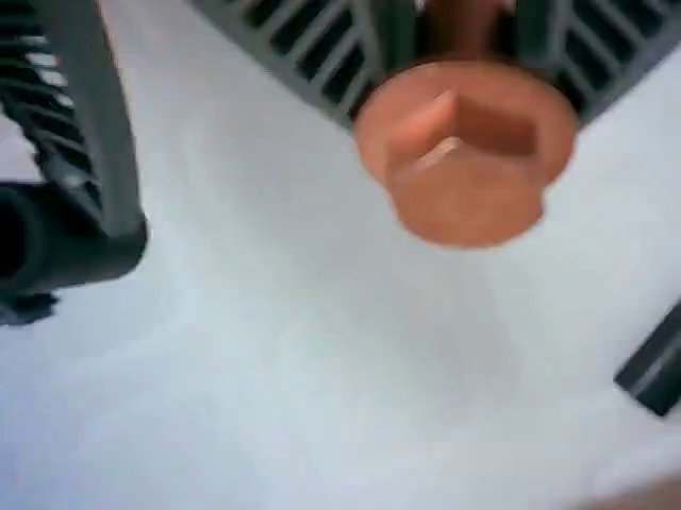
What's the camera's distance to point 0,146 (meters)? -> approx. 0.293 meters
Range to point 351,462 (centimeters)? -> approx. 28.6 centimeters
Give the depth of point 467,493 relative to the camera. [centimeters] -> approx. 28.8 centimeters
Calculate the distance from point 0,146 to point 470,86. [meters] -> approx. 0.323 meters
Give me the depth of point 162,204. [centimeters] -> approx. 29.7 centimeters
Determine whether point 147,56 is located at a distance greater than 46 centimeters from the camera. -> nope
